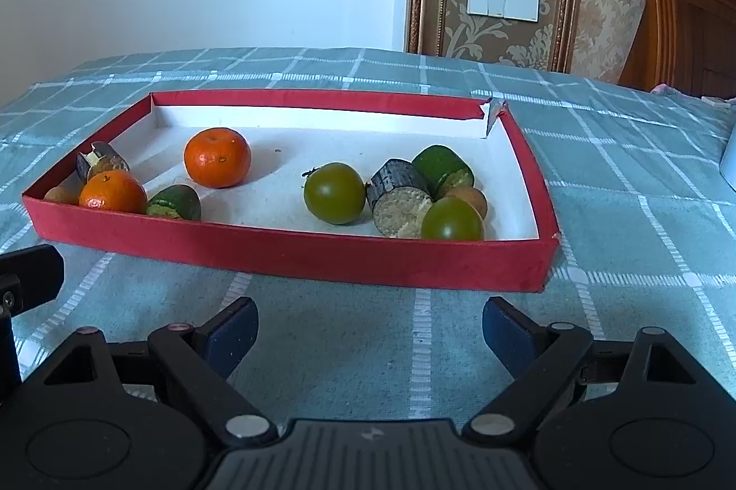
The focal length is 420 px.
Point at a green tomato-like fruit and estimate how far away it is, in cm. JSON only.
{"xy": [333, 188], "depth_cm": 22.6}
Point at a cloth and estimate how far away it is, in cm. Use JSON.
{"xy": [661, 244], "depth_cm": 23.5}
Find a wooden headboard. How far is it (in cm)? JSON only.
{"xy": [698, 42], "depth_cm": 82.7}
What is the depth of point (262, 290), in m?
0.194
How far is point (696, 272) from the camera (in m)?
0.210
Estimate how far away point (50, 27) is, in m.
0.695
